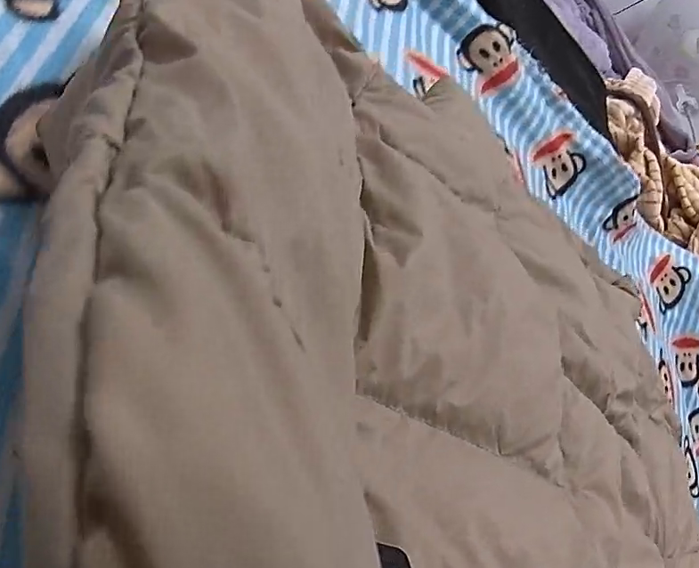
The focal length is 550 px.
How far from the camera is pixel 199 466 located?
0.200 ft

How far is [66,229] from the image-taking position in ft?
0.241

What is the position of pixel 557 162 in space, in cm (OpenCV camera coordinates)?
(23.3, -14.0, 57.6)

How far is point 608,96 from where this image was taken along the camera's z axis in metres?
0.833

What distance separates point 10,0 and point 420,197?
0.626ft

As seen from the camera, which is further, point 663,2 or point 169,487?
point 663,2

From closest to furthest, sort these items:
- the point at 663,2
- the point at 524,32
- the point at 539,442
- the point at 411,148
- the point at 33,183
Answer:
the point at 33,183 < the point at 539,442 < the point at 411,148 < the point at 524,32 < the point at 663,2

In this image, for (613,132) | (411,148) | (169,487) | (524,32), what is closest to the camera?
(169,487)

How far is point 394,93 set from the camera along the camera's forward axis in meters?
0.241

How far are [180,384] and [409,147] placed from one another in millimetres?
184

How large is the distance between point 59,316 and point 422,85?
0.392 meters

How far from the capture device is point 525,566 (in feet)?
0.526

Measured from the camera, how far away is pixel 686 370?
0.686 metres

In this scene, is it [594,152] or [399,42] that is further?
[594,152]

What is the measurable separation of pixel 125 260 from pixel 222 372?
0.022 metres

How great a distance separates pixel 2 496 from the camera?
0.411ft

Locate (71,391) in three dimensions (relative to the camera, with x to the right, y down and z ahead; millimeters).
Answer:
(-35, 13, 63)

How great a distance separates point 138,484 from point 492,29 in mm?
535

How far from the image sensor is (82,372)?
0.211 ft

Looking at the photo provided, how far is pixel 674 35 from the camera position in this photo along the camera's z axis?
1721 mm

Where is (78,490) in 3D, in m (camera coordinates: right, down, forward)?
(-0.032, 0.024, 0.057)

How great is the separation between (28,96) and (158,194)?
13.9 cm
